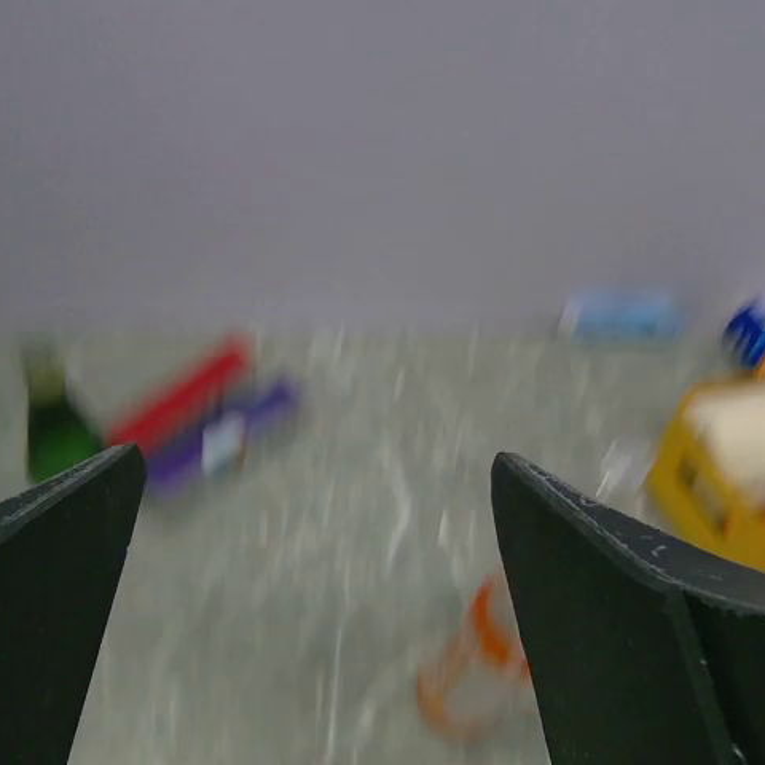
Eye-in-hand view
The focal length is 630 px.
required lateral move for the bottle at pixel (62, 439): Left
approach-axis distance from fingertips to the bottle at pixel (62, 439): 19.3 centimetres
